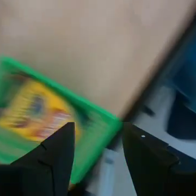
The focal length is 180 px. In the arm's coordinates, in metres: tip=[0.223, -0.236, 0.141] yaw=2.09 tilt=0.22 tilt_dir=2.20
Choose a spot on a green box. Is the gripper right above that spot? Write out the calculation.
Green box: pixel (37, 117)
Spot straight below the gripper: (65, 80)
Error right in the picture ≈ -0.043 m
Error up in the picture ≈ -0.047 m
Picture right, in the arm's axes = (cos(yaw), sin(yaw)) = (cos(2.09), sin(2.09)) = (-0.496, 0.868)
Picture up, in the arm's axes = (-sin(yaw), cos(yaw)) = (-0.868, -0.496)
Move = error right × picture right + error up × picture up = -0.043 × (-0.496, 0.868) + (-0.047) × (-0.868, -0.496) = (0.062, -0.014) m
New position = tip + move = (0.223, -0.236) + (0.062, -0.014) = (0.285, -0.250) m
Length of the move = √(0.062² + (-0.014)²) = 0.064 m
Lined up (within 0.02 m)? 0.064 ≥ 0.02, so no
